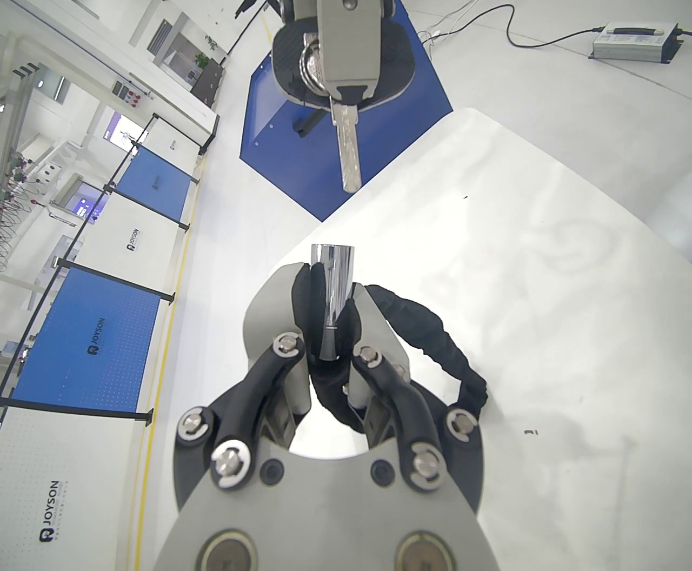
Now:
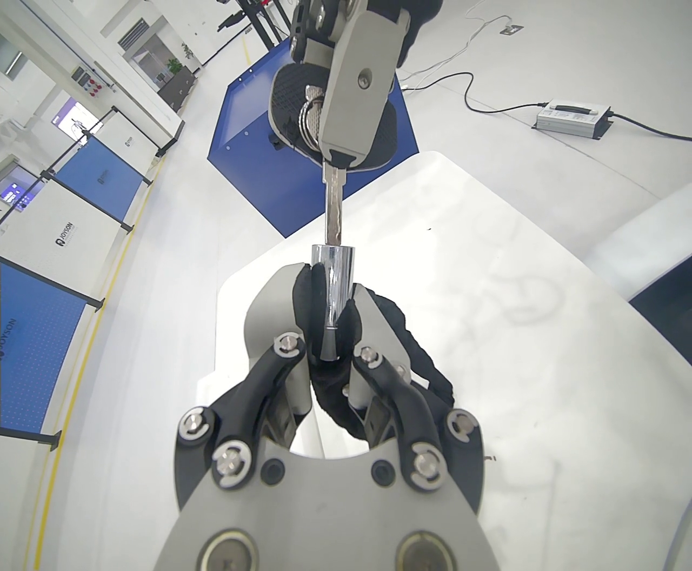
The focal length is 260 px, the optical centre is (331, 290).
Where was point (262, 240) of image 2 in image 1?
[301, 226]
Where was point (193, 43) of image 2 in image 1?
[216, 33]
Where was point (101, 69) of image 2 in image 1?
[137, 79]
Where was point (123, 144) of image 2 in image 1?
[168, 148]
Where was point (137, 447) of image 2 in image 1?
hidden
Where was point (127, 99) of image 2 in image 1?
[165, 104]
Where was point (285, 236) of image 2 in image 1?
[321, 220]
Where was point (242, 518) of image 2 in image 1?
on the gripper
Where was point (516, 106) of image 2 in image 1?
[567, 35]
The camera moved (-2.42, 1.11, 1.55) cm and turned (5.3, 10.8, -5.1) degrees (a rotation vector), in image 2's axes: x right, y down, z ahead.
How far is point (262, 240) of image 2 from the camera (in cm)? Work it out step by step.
Match in image 1: (301, 226)
Lens distortion: small
Corrected for the turn = (301, 226) rotated by (-5.3, -10.8, 5.1) degrees = (256, 244)
Disparity in x = 256 - 262 = -6 px, too small to triangulate
Depth ~ 181.8 cm
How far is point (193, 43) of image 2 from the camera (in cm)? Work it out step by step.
Match in image 1: (216, 33)
Lens distortion: too large to triangulate
Depth ~ 504.7 cm
